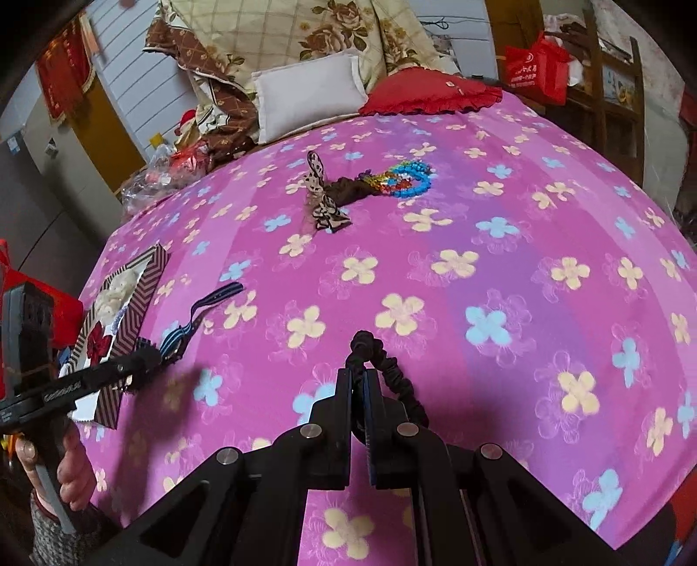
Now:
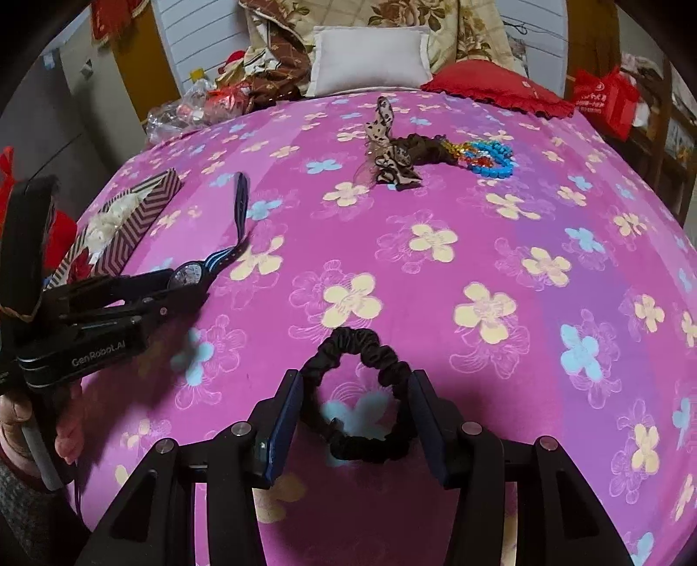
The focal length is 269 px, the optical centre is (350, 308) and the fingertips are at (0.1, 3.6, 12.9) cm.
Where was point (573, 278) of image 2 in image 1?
[480, 267]
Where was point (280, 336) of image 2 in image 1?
[263, 361]
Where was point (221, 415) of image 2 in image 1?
[234, 420]
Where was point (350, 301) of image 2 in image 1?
[304, 328]
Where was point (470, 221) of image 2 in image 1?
[388, 245]
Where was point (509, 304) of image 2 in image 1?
[418, 303]
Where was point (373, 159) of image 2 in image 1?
[312, 209]
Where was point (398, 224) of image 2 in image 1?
[333, 262]
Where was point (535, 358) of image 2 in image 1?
[442, 339]
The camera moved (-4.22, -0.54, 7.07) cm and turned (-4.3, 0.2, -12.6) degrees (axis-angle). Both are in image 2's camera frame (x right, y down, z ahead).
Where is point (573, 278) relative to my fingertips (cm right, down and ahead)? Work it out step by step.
Same point in image 1: (480, 267)
Lens distortion: too large to triangulate
Depth by eye ≈ 14.8 cm
Right of the camera ≈ 16.6 cm
Down from the camera ≈ -2.2 cm
Offset = (right, down, depth) - fingertips = (16.6, -2.2, 14.8) - (0.1, 3.6, 12.9) = (16.5, -5.8, 1.9) cm
Would closing now pinch that exact spot? no
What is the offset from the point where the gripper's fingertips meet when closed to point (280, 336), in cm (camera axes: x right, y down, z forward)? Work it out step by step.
Same point in image 1: (263, 361)
Lens distortion: too large to triangulate
Depth by eye ≈ 15.7 cm
Right of the camera = (x - centre x) · depth / focal length = (280 - 350) · 15.7 / 269 = -4.1 cm
Down from the camera = (y - centre y) · depth / focal length = (336 - 308) · 15.7 / 269 = 1.6 cm
Offset = (right, down, depth) - fingertips = (-4.1, 1.6, 15.7) - (0.1, 3.6, 12.9) = (-4.2, -2.0, 2.8) cm
Would closing now pinch that exact spot? no
